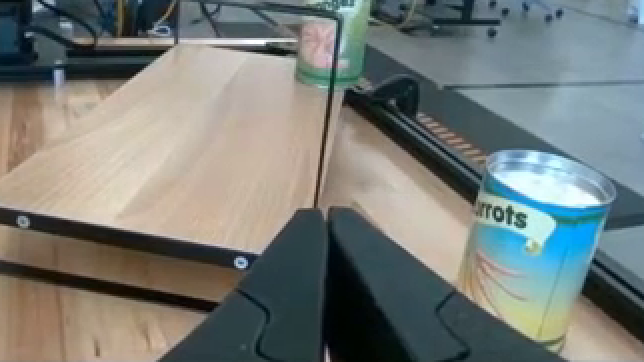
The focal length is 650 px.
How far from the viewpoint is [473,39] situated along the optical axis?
14.680ft

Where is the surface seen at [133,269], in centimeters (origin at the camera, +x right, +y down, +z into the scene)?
(-11.6, 5.3, 39.0)

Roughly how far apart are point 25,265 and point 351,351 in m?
0.36

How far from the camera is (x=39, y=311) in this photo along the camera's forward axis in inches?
14.10

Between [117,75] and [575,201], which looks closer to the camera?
[575,201]

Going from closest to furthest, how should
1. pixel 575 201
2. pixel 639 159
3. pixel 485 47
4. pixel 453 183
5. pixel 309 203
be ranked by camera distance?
pixel 575 201 < pixel 309 203 < pixel 453 183 < pixel 639 159 < pixel 485 47

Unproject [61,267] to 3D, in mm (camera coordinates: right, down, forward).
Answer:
(-163, 54, 394)

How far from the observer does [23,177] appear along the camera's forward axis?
0.40 m

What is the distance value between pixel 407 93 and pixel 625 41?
452.9 cm

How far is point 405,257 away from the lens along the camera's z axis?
8.6 cm

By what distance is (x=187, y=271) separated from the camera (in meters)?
0.39

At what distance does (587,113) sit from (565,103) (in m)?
0.14

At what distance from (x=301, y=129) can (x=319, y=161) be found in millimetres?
62

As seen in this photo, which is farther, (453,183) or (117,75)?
(117,75)

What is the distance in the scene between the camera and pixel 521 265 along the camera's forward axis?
1.189 feet

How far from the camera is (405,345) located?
68mm

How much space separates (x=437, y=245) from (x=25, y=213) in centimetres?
28.1

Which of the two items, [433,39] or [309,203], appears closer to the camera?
[309,203]

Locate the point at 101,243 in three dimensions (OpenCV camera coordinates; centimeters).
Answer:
(-12.6, 3.5, 36.0)

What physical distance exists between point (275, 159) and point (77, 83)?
32.9cm

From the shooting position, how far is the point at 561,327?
38.3cm

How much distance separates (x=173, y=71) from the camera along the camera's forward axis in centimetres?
61.8

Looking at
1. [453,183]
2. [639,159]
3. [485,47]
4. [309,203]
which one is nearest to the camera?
[309,203]
